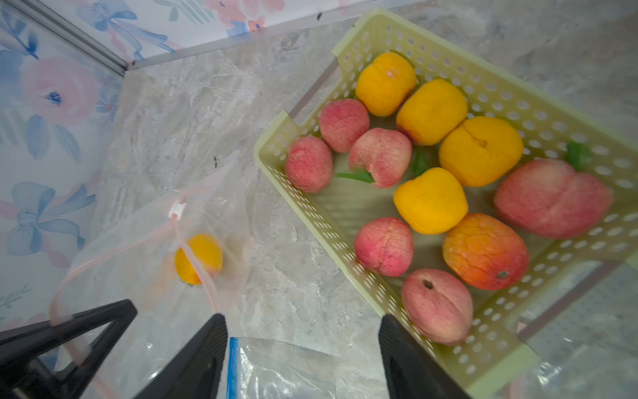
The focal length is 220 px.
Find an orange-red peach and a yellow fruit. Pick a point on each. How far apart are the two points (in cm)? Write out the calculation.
Orange-red peach: pixel (309, 164), depth: about 27.7 cm
Yellow fruit: pixel (386, 82), depth: about 26.1 cm
Gap in the image plane: about 12.5 cm
Depth gap = 27.7 - 26.1 = 1.6 cm
Distance = sqrt(gap in the image plane^2 + depth gap^2) = sqrt(12.5^2 + 1.6^2) = 12.6 cm
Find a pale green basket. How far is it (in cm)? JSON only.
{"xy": [492, 356], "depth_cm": 17.1}
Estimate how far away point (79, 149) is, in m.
0.537
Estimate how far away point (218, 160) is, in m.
0.407
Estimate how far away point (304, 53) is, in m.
0.385
